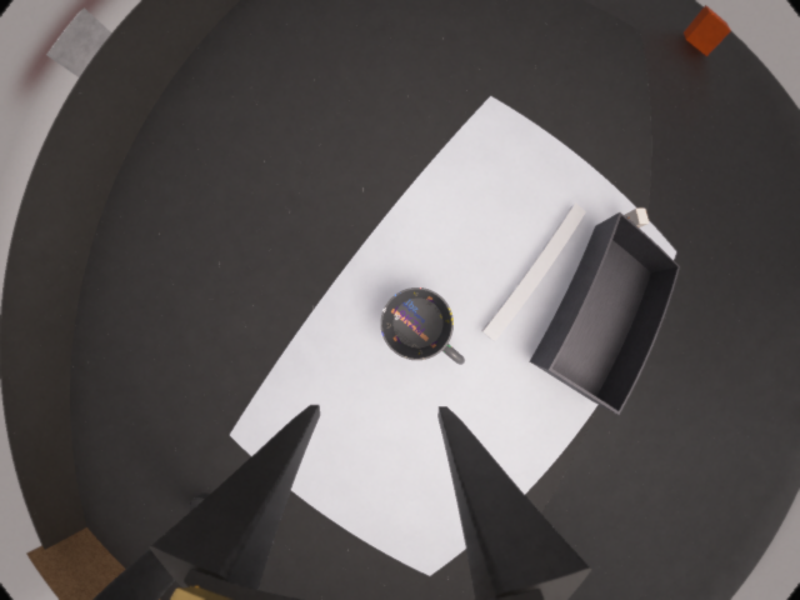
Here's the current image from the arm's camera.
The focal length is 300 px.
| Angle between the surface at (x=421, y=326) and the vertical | 90 degrees |
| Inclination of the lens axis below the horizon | 84 degrees |
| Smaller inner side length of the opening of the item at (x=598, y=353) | 4 in |
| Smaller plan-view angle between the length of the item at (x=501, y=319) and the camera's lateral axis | 50 degrees |
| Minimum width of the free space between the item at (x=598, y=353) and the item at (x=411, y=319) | 3 in |
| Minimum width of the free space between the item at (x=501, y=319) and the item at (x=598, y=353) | 1 in |
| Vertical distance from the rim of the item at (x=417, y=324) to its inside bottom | 2 in |
